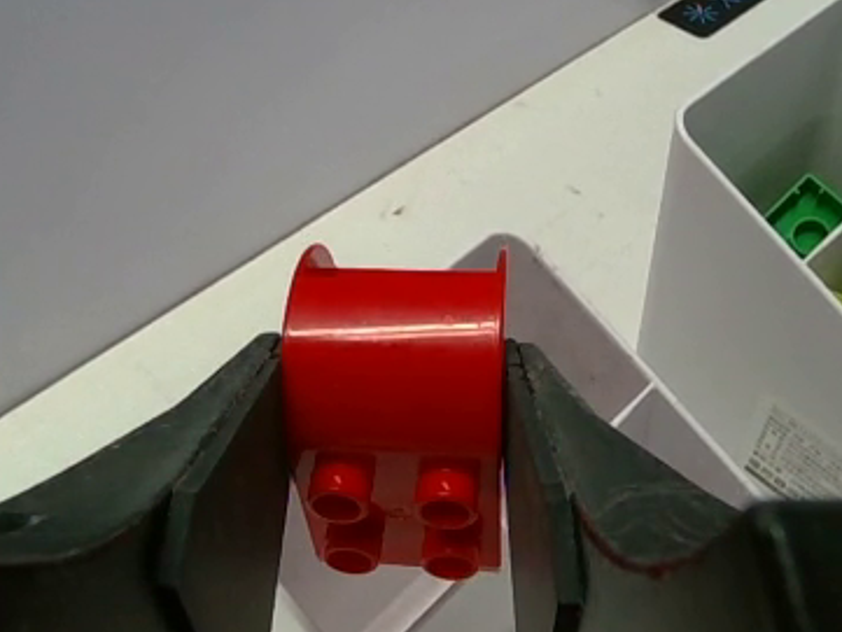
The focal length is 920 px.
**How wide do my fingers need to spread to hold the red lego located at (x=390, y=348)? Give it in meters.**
For the red lego located at (x=390, y=348), the width is 0.031 m.

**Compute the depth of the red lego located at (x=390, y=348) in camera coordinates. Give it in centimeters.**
The red lego located at (x=390, y=348) appears at a camera distance of 12.8 cm.

